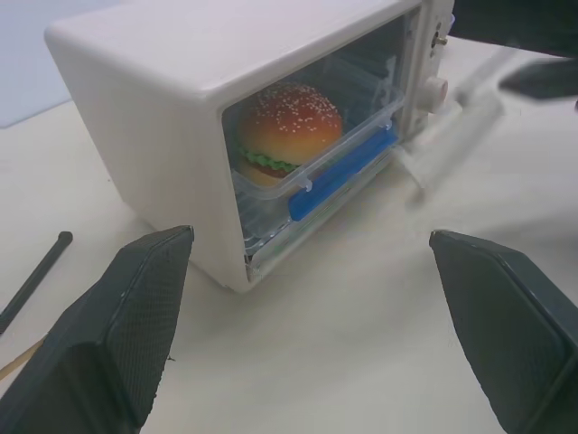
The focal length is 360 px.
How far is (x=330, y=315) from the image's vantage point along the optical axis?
0.277 meters

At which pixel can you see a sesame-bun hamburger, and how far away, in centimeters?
(289, 135), 26.6 centimeters

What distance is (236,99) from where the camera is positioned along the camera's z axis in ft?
0.550

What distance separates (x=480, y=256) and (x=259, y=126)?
0.217 metres

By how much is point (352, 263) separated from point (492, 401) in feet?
0.777

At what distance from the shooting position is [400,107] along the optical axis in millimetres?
321

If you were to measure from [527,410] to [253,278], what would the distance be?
20.9 centimetres

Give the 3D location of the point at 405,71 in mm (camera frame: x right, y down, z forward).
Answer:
(100, -126, 304)

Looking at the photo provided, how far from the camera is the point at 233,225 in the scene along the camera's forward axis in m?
0.224

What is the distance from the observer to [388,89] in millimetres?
321

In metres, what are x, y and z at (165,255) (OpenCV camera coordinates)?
(-0.028, 0.008, 0.081)

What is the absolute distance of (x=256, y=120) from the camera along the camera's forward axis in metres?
0.271

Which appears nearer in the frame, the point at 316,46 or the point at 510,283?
the point at 510,283

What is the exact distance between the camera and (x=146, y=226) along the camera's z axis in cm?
35.5

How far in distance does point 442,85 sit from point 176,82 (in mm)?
260

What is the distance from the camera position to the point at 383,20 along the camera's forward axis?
0.754 feet

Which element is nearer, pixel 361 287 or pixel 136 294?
pixel 136 294

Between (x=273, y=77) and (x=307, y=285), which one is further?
(x=307, y=285)
